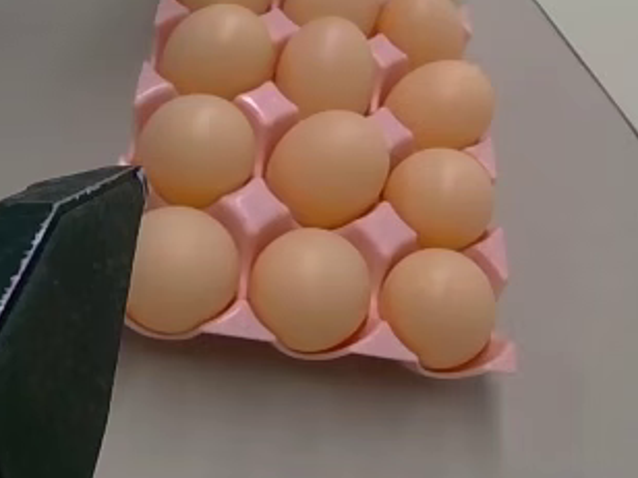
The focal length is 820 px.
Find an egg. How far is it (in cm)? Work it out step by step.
Pixel: (309, 286)
Endpoints: (271, 245), (354, 335)
Span in pixels = sqrt((354 - 271)^2 + (335 - 245)^2) = 122 px
Actual span: about 3.8 cm
Depth = focal length * actual span / span in pixels = 820 * 3.8 / 122 = 25.5 cm
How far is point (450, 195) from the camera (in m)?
0.288
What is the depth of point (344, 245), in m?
0.264
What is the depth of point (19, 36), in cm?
34.6
